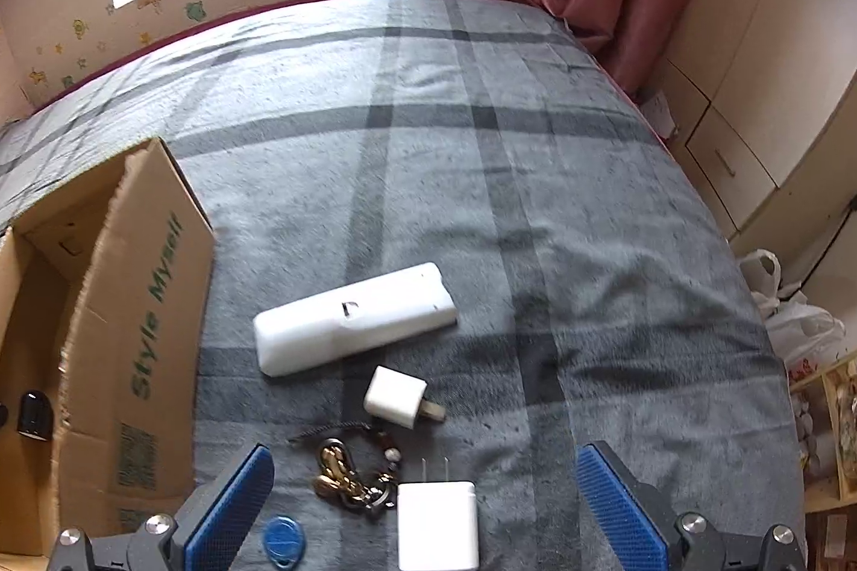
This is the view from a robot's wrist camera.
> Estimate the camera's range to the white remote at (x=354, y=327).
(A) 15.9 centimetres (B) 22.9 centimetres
(B)
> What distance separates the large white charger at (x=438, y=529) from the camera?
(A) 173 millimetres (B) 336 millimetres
(A)
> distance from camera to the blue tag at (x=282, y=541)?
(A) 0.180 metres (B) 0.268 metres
(A)
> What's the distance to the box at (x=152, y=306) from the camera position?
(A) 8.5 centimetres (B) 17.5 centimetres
(B)
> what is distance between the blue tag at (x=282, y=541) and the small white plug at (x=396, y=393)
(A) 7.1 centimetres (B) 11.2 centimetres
(B)
